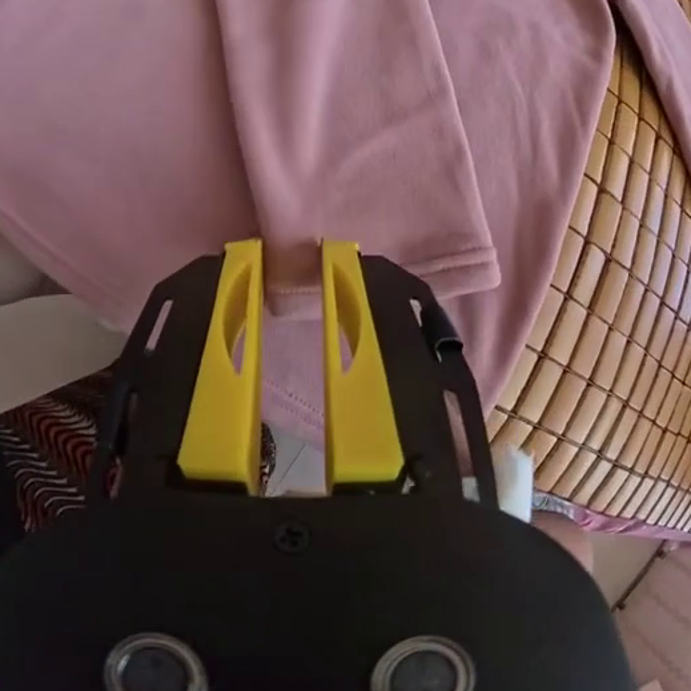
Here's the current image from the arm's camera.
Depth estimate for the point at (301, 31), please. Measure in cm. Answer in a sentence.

I'd estimate 13.5 centimetres.

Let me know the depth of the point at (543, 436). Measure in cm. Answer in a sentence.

It's about 22.9 centimetres away.

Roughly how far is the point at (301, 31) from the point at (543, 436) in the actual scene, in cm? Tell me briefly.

Looks like 27.2 centimetres.

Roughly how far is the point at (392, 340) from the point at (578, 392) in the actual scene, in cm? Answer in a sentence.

It comes to 20.3 centimetres.

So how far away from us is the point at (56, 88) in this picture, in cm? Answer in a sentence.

I'd estimate 12.8 centimetres.

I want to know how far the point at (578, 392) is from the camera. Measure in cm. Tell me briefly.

About 22.7 centimetres from the camera.

